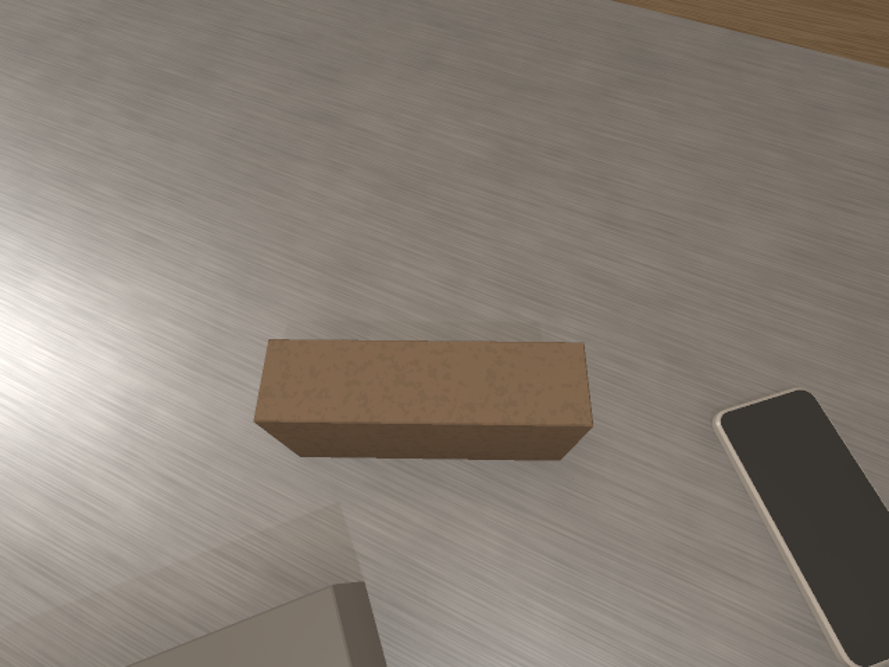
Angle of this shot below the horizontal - 64 deg
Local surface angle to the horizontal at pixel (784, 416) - 0 deg
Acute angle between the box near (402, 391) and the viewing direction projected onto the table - 87 deg
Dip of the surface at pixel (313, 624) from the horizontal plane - 0 deg
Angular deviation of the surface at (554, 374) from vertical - 90 deg
